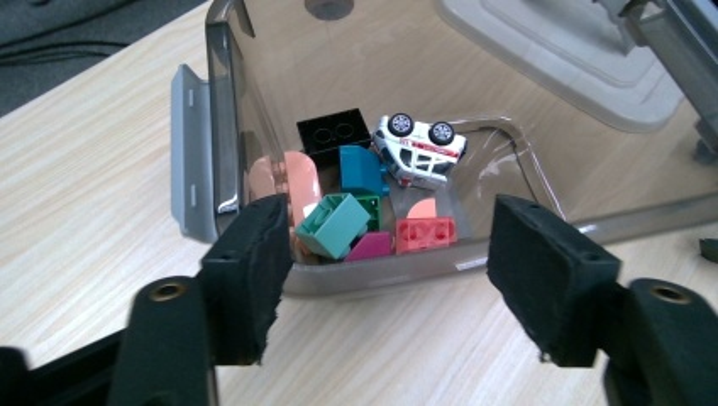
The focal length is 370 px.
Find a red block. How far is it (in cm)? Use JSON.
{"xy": [422, 232], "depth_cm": 22.6}
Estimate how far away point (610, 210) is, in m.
0.28
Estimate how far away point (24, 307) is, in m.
0.23
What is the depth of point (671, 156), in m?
0.30
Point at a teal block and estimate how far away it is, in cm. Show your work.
Pixel: (336, 224)
Edge pixels: (312, 252), (357, 201)
Span in the image = √((357 - 312)² + (252 - 201)²) = 68 px
Real span ≈ 3.7 cm
Distance from the camera = focal length × real span / span in the image = 370 × 3.7 / 68 = 20.1 cm
